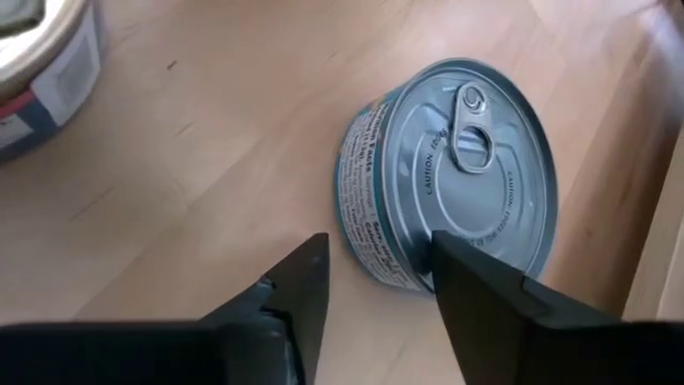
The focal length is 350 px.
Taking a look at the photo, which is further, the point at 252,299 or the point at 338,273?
the point at 338,273

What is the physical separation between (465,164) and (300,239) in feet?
0.197

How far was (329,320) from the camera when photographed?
0.395 ft

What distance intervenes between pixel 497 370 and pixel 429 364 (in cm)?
7.8

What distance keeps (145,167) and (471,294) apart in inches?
3.61

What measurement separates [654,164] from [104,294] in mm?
341

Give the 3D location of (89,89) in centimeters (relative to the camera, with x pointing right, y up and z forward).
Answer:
(-6.6, 2.7, 9.0)

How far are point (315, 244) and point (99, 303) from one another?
0.058 m

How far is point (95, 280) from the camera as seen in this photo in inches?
3.54

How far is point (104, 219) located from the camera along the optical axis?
0.092m

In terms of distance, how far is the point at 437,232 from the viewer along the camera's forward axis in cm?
10.6

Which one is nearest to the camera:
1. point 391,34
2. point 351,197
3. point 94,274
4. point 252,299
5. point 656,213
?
point 252,299

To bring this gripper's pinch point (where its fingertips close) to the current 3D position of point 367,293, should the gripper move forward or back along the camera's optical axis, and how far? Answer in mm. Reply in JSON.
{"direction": "forward", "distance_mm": 20}

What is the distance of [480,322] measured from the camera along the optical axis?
74 mm

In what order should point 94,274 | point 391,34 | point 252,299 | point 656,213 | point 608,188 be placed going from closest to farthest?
point 252,299 < point 94,274 < point 391,34 < point 656,213 < point 608,188

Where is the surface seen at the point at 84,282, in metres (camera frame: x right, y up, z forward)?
(-0.066, -0.023, 0.089)

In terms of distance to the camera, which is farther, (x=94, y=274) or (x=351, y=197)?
(x=351, y=197)

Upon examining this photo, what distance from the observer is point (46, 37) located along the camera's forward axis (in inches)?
2.29

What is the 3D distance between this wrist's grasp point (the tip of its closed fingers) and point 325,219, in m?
0.023

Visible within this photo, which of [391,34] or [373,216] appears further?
[391,34]

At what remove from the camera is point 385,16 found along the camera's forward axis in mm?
146

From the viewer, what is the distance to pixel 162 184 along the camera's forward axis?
0.100 meters

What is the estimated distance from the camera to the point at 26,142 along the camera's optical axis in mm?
81

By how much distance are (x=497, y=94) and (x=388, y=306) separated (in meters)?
0.088

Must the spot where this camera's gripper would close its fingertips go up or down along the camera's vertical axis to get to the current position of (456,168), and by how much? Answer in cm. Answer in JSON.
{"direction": "up", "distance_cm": 2.6}

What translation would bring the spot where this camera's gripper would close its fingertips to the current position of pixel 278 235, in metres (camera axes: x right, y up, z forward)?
(-0.031, 0.004, 0.006)

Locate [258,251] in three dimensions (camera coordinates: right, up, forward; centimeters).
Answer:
(-2.6, -1.9, 11.1)
